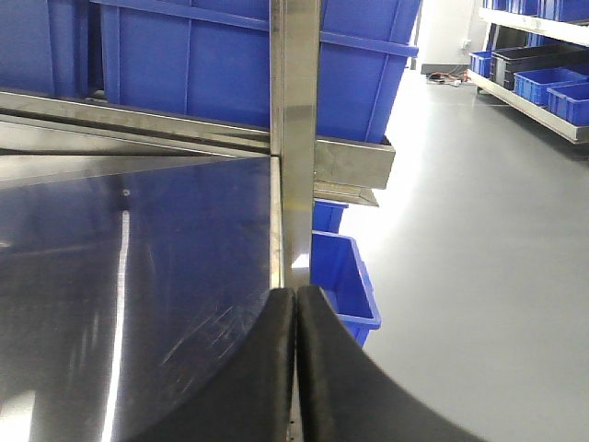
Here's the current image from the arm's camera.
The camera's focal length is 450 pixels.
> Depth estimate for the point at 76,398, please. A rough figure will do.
27 cm
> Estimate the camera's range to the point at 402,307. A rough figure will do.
159 cm
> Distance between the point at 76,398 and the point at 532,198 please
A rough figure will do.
251 cm
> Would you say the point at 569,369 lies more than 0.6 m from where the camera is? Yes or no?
yes
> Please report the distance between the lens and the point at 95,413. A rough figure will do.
27 cm
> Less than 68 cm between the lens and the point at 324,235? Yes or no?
no
